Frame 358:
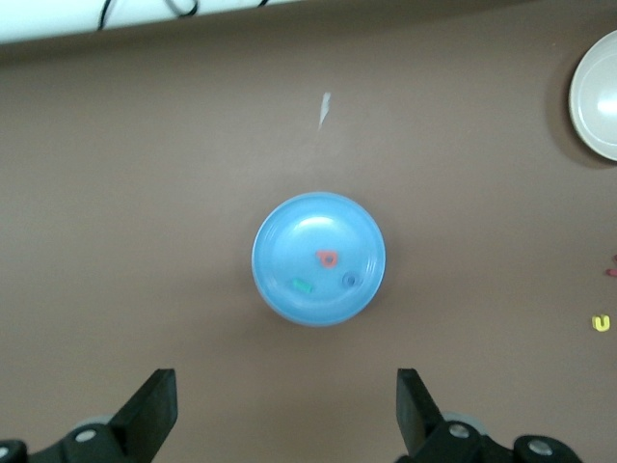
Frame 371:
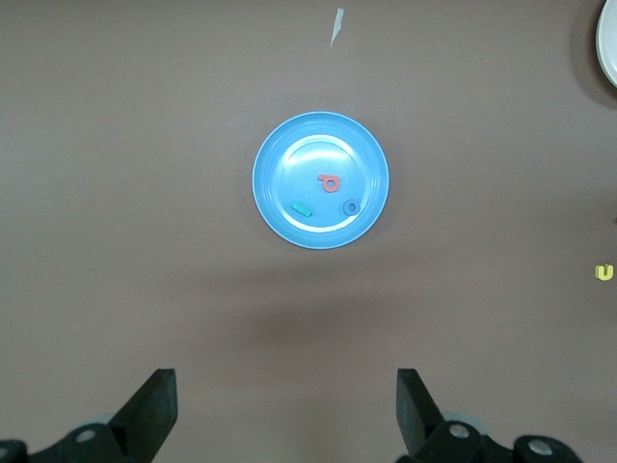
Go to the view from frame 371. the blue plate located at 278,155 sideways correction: left: 3.8 centimeters
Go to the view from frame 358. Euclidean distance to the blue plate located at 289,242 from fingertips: 40.8 centimeters
